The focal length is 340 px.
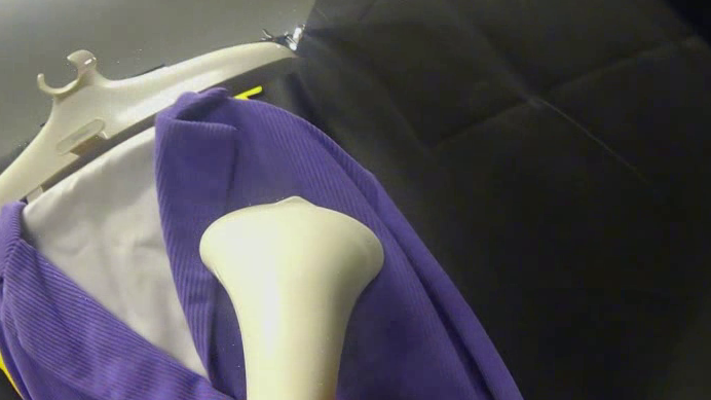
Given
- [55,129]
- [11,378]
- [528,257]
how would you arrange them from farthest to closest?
[528,257], [55,129], [11,378]

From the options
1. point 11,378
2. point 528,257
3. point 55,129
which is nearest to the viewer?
point 11,378

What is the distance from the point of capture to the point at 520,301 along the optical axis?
25.42 inches

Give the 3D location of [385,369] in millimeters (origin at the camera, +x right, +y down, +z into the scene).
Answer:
(23, 115, 179)

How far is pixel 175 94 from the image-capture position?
0.773 feet

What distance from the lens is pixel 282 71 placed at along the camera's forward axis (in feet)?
0.978

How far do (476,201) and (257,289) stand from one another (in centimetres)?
65.6

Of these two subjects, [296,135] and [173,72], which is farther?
[173,72]

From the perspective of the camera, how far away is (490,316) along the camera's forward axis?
72.5 centimetres

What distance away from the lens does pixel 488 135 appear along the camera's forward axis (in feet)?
2.028

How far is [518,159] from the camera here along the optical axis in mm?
580

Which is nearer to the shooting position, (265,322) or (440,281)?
(265,322)

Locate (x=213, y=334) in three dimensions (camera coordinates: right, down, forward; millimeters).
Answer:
(-81, 88, 167)

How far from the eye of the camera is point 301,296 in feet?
0.389

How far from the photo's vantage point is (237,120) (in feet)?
0.680

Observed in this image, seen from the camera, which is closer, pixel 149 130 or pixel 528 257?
pixel 149 130

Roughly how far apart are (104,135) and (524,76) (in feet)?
1.961

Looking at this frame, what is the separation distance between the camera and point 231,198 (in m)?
0.191

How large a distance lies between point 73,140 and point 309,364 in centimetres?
26.3

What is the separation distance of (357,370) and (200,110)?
21.8cm

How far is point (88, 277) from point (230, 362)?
0.118 metres

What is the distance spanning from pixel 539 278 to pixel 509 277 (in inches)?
3.13

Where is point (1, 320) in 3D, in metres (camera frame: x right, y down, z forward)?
(-0.256, 0.086, 0.126)
